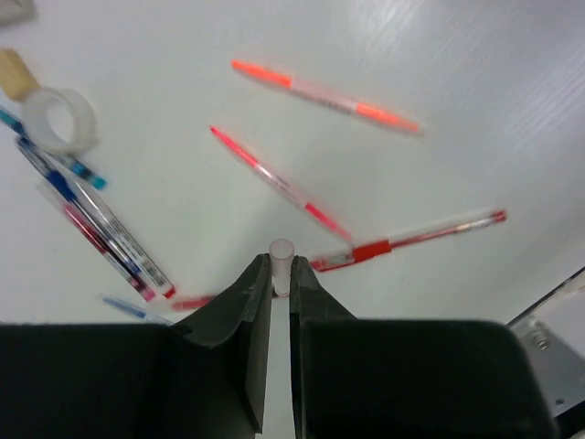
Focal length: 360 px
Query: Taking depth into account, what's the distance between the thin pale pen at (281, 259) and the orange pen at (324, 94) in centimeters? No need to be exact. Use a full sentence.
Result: The real-world distance between the thin pale pen at (281, 259) and the orange pen at (324, 94) is approximately 15 centimetres.
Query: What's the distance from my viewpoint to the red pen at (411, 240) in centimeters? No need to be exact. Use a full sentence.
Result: The depth at the red pen at (411, 240) is 27 centimetres.
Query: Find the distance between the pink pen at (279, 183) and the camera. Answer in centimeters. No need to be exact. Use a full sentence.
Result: The z-distance from the camera to the pink pen at (279, 183) is 28 centimetres.
